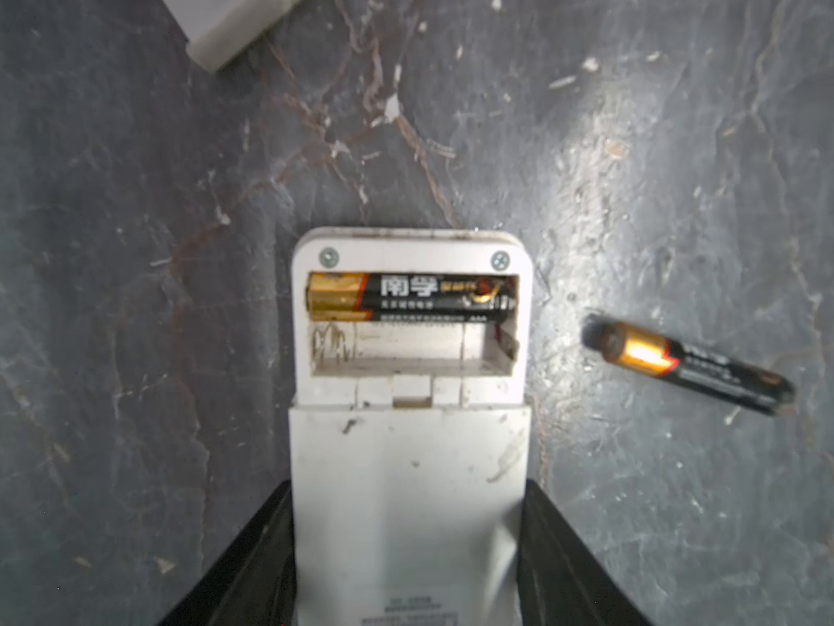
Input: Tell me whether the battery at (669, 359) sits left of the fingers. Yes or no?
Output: no
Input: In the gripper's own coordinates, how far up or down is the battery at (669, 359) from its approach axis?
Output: 3.8 cm up
